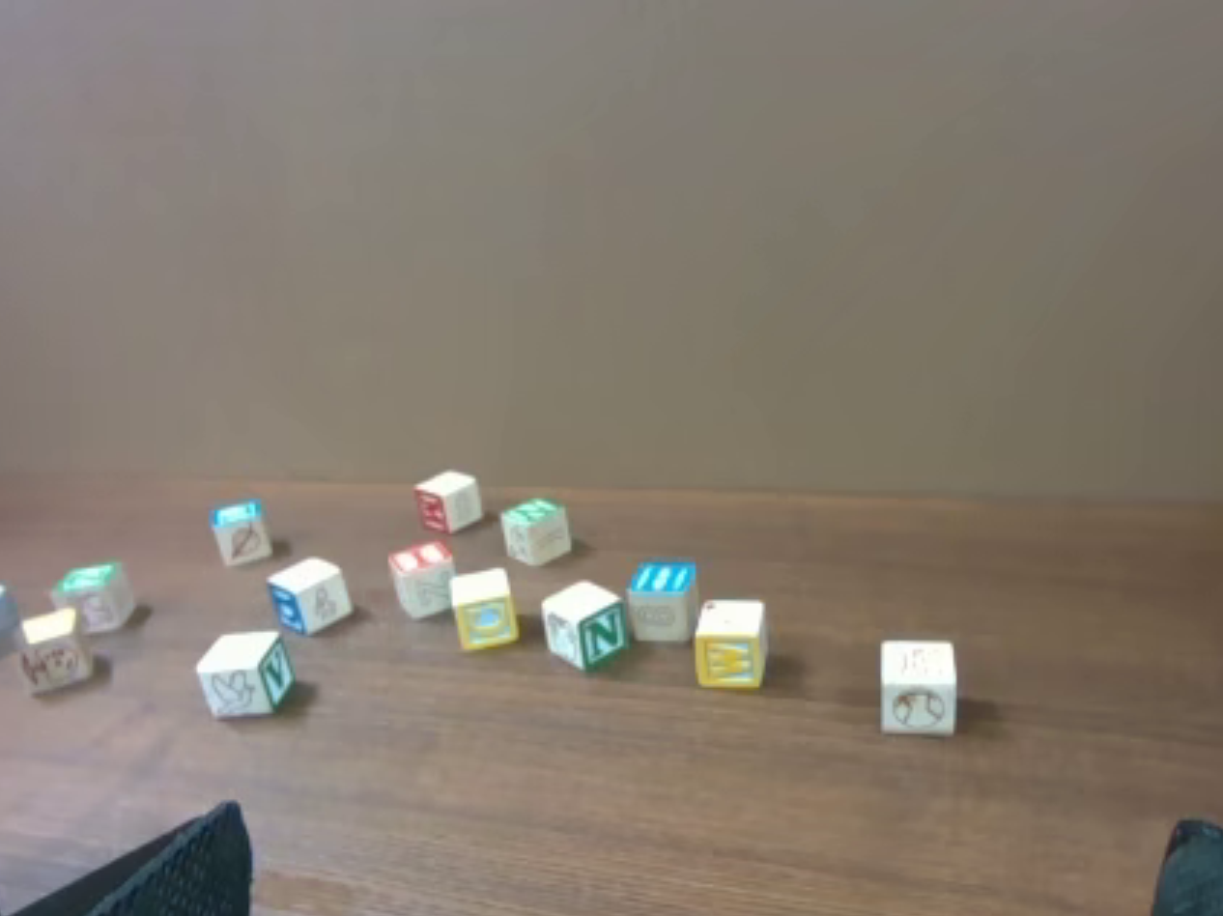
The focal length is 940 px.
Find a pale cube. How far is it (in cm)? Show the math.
Position in the image: (917, 662)
Endpoints: (918, 642), (918, 731)
Apparent size = 731 - 642 = 89 px
Actual size ≈ 3.8 cm
Distance from the camera = focal length × actual size / apparent size = 940 × 3.8 / 89 = 40.1 cm
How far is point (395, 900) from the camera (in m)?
0.342
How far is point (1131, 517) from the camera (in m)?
0.571
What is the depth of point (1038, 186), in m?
0.534
